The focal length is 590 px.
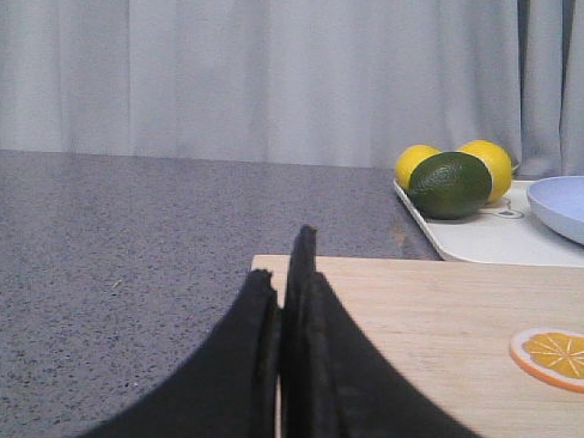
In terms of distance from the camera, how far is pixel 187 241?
502 millimetres

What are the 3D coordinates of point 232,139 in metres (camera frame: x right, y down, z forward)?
(-0.080, -0.107, 0.785)

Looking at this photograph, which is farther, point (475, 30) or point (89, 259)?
point (475, 30)

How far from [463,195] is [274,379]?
1.612 feet

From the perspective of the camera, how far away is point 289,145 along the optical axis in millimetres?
790

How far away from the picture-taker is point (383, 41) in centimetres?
74.5

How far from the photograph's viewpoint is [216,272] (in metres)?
0.440

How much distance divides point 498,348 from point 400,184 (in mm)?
340

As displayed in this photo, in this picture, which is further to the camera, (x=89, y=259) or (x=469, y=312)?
(x=89, y=259)

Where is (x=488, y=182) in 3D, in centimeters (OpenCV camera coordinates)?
(19.0, -3.5, 56.7)

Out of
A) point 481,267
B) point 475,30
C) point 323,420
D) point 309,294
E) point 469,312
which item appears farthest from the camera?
point 475,30

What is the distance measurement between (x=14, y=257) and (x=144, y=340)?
172mm

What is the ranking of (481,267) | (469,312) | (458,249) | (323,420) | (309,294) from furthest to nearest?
(458,249) → (481,267) → (469,312) → (309,294) → (323,420)

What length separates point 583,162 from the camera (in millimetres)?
803

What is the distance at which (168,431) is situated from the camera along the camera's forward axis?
65 millimetres

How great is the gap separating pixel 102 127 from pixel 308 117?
0.895 feet

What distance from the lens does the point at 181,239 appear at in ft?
1.654

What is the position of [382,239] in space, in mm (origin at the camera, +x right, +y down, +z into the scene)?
(81, 19, 526)

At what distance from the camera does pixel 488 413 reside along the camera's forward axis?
271 mm

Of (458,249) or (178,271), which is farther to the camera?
(458,249)

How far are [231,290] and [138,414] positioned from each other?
0.346 meters

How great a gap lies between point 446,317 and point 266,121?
479 mm

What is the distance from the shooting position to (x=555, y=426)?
0.870 feet
